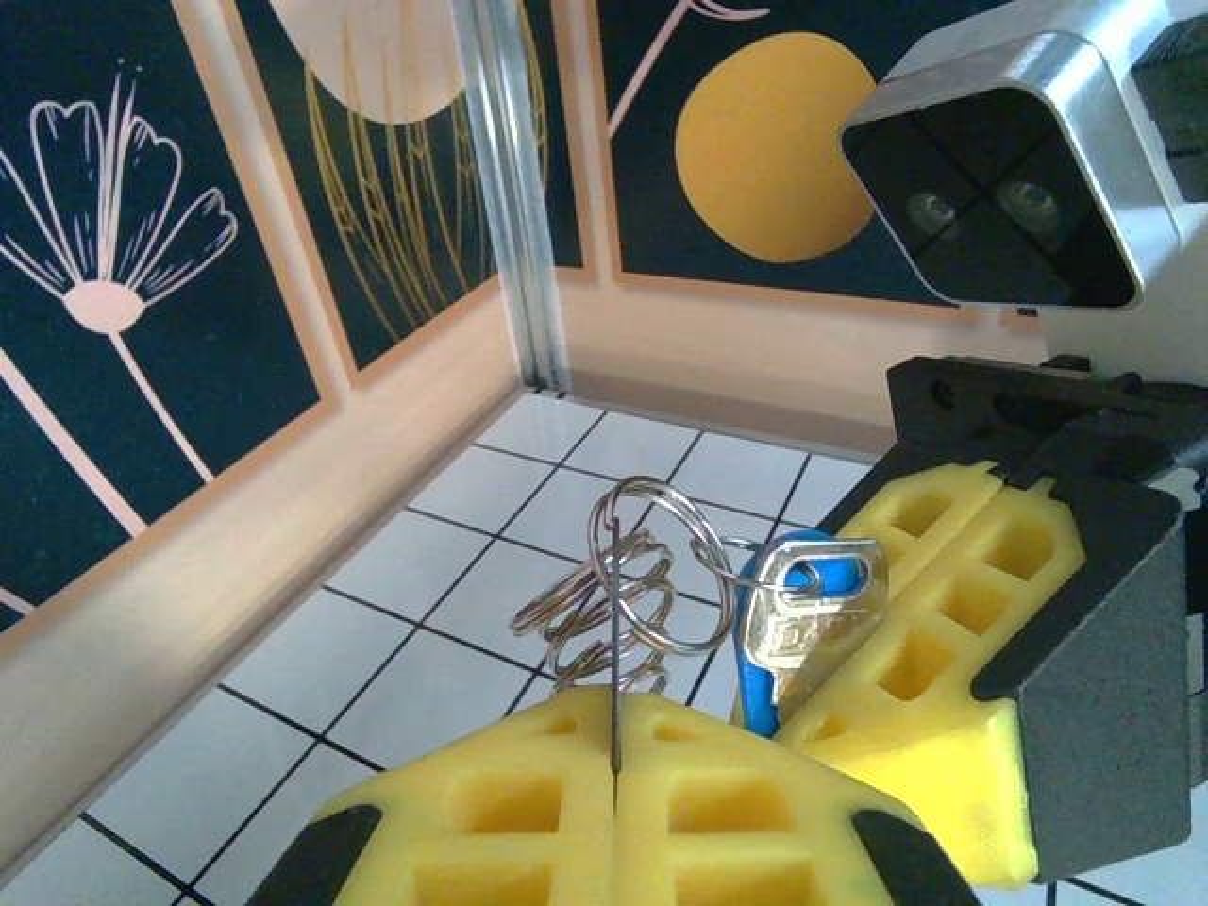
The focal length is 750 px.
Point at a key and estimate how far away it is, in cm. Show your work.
Location: (808, 623)
Edge pixels: (810, 531), (810, 695)
Apparent size = 695 − 531 = 164 px
Real size ≈ 2.6 cm
Distance = focal length × real size ÷ apparent size = 750 × 2.6 ÷ 164 = 11.9 cm
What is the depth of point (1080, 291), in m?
0.113
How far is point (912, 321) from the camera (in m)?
0.631
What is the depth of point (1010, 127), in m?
0.101
